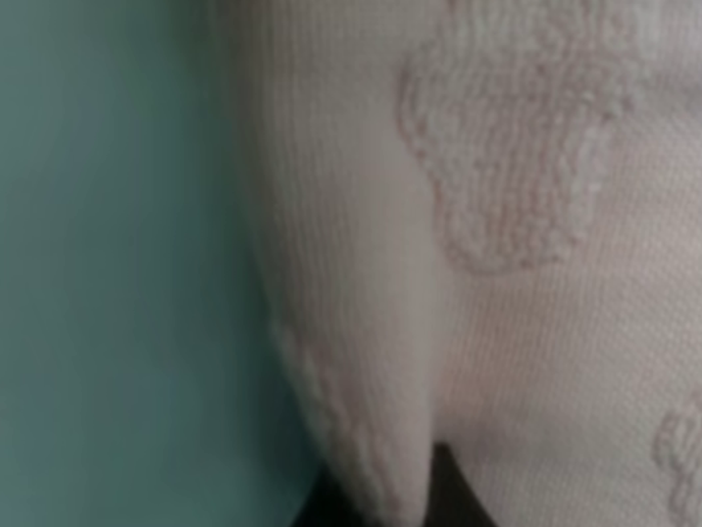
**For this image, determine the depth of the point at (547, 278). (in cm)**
The depth is 10.1 cm.

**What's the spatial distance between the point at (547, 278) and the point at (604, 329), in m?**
Just about 0.011 m.

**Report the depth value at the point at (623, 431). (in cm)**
The depth is 10.8 cm.

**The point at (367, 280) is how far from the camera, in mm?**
Depth: 96 mm.

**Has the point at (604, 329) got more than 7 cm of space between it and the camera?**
Yes.

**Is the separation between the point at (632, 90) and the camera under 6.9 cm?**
No.

